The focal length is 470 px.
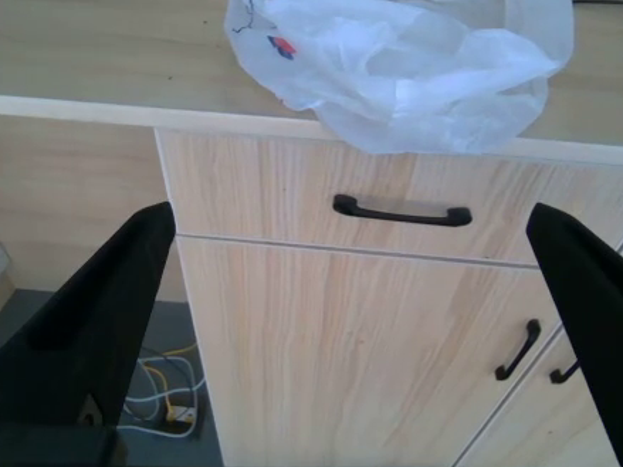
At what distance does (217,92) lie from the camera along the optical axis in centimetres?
40.2

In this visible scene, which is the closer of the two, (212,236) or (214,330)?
(212,236)

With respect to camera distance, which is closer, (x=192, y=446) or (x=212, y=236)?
(x=212, y=236)

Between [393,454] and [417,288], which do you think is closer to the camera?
[417,288]

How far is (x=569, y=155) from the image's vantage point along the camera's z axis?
379mm

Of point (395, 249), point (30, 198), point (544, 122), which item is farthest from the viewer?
point (30, 198)

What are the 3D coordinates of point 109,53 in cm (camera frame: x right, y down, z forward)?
(-19.4, -17.3, 44.8)

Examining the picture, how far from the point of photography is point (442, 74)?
0.299 meters

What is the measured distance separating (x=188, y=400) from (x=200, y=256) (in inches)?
29.27

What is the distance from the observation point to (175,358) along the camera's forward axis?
117.8cm

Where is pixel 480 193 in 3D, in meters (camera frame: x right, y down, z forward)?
(0.152, -0.035, 0.414)

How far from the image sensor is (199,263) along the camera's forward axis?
50.8 cm

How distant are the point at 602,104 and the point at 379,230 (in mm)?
235

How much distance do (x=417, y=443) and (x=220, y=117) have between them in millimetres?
664

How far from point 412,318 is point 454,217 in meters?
0.173

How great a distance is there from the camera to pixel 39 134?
0.931m

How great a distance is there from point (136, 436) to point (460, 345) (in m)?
0.835

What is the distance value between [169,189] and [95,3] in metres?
0.267

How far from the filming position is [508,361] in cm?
59.9

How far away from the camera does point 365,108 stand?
1.034 feet

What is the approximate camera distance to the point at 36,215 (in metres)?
1.099

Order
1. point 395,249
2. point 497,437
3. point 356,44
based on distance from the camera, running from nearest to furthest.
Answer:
point 356,44, point 395,249, point 497,437

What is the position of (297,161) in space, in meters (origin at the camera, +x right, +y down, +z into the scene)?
(-0.012, -0.062, 0.404)
